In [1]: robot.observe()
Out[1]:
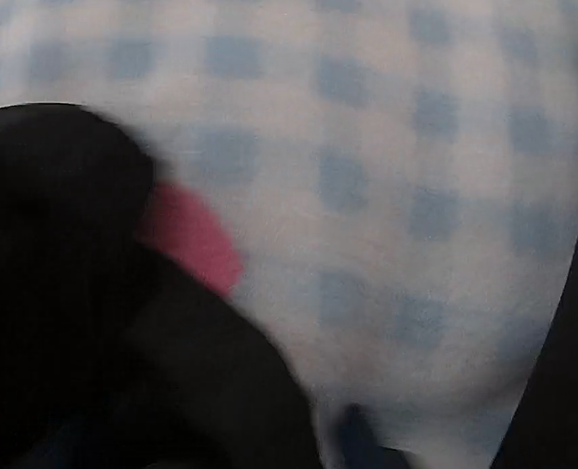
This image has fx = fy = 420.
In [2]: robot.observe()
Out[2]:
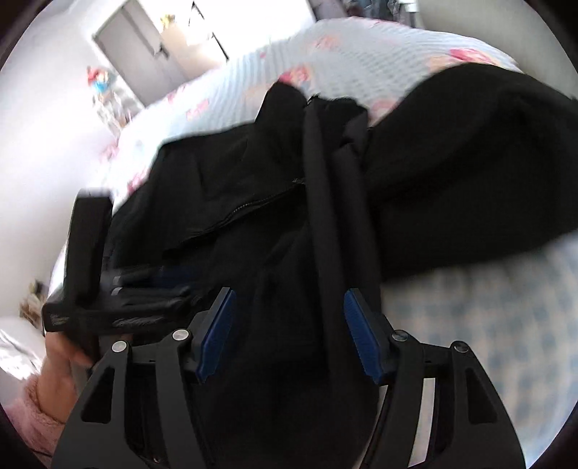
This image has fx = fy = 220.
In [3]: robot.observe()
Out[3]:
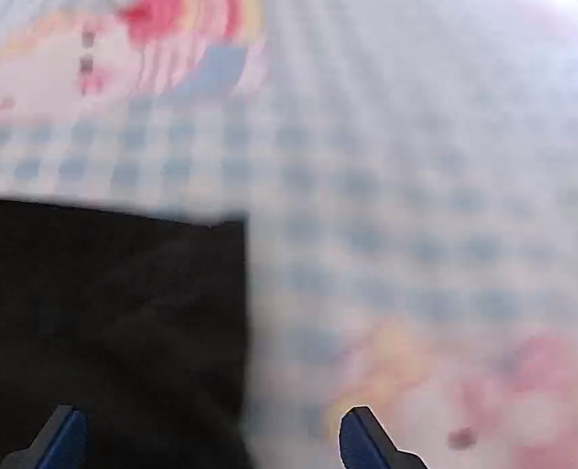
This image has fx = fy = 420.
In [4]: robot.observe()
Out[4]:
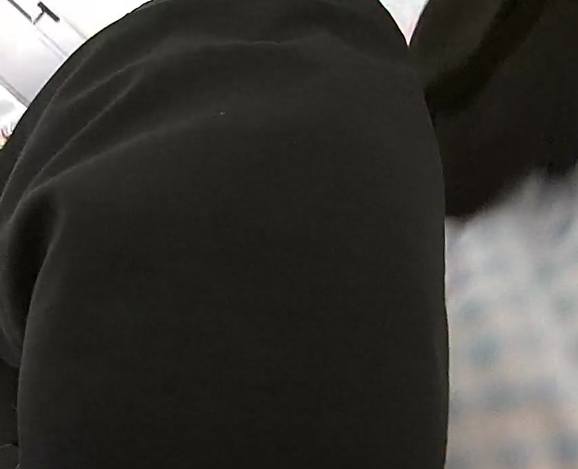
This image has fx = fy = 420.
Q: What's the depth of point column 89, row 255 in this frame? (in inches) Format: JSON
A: {"result_in": 2.6}
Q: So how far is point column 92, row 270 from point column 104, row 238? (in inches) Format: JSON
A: {"result_in": 0.2}
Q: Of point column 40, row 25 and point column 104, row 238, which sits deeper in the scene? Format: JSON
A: {"result": "point column 40, row 25"}
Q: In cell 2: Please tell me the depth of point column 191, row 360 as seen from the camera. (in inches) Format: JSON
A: {"result_in": 2.5}
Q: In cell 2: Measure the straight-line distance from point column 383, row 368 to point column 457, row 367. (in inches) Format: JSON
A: {"result_in": 1.1}
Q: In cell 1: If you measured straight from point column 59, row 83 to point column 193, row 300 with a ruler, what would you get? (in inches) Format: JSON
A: {"result_in": 3.6}
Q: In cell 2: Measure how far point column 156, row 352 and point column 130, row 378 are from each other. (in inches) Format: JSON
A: {"result_in": 0.7}
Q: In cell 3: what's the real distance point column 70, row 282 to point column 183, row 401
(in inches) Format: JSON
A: {"result_in": 3.1}
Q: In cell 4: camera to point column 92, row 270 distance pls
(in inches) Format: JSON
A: {"result_in": 2.6}
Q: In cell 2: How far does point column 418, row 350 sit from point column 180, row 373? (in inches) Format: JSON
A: {"result_in": 3.1}
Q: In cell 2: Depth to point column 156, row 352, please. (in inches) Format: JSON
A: {"result_in": 2.5}
